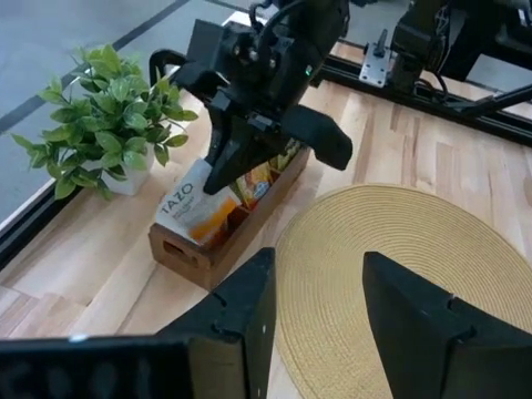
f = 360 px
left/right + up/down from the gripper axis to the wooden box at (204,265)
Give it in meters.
left: 0.098 m; down: 0.124 m
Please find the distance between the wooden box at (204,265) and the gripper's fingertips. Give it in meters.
about 0.267 m
